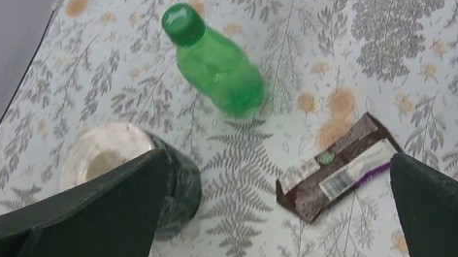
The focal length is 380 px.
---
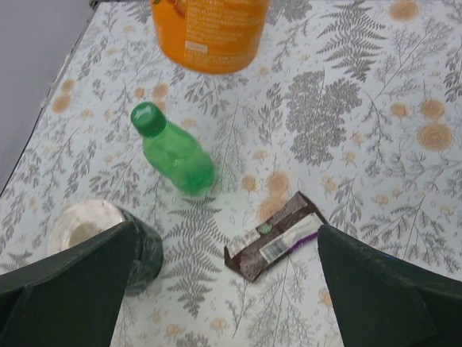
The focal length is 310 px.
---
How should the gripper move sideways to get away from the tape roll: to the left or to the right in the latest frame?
right
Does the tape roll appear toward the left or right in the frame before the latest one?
left
